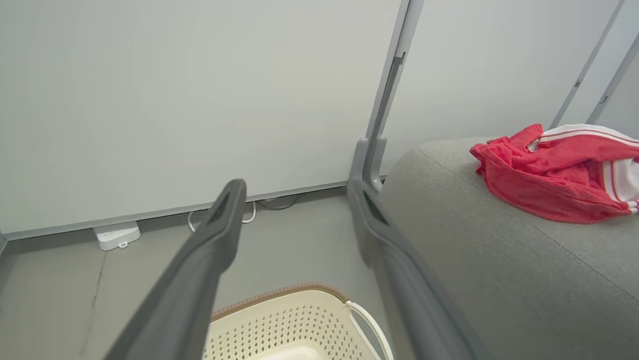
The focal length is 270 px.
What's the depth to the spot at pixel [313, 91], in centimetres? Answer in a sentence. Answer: The spot at pixel [313, 91] lies at roughly 69.9 centimetres from the camera.
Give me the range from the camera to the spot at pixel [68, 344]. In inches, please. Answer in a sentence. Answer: The distance from the camera to the spot at pixel [68, 344] is 18.1 inches.
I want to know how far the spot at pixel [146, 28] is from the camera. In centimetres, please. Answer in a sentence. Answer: In this image, the depth of the spot at pixel [146, 28] is roughly 46.5 centimetres.
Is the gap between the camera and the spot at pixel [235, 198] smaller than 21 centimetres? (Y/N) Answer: Y.
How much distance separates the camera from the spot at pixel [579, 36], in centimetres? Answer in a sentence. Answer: The camera sees the spot at pixel [579, 36] at a depth of 109.1 centimetres.
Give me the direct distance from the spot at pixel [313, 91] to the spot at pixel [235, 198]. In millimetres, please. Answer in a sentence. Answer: The spot at pixel [235, 198] lies at a distance from the spot at pixel [313, 91] of about 651 millimetres.
